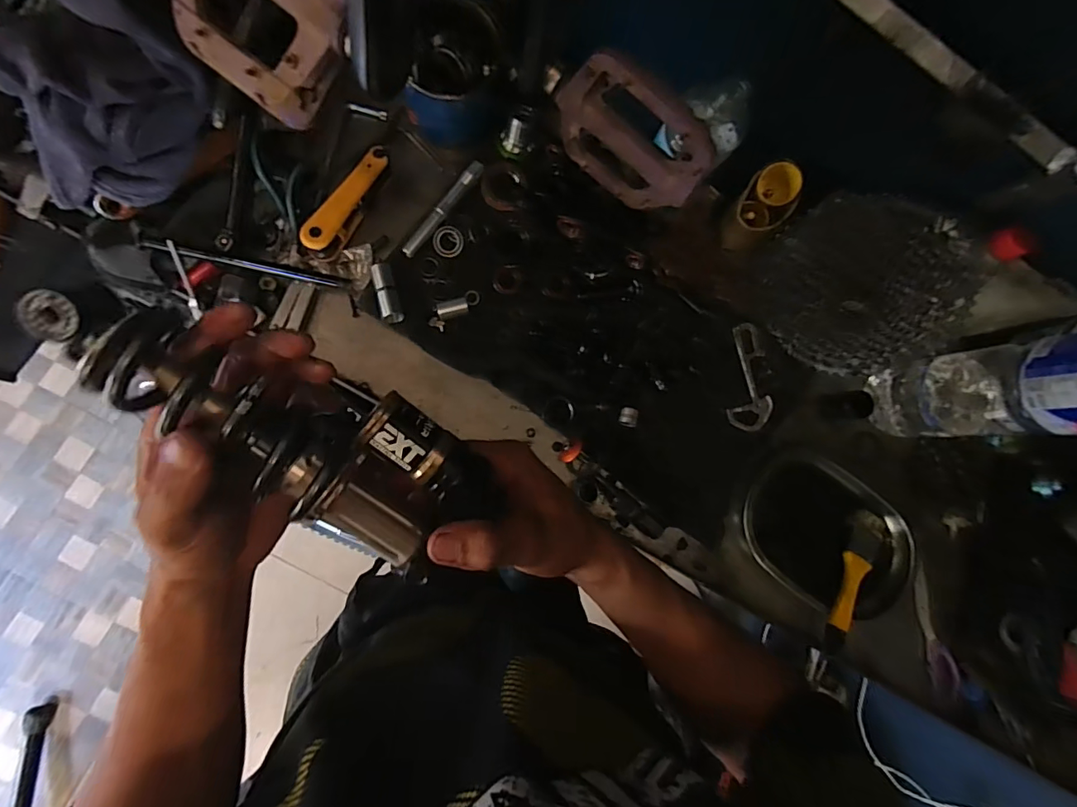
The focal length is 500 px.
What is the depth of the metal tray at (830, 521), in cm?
57.2
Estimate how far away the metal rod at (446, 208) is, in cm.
54.2
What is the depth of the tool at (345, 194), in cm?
51.3
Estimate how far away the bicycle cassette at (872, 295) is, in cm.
51.8
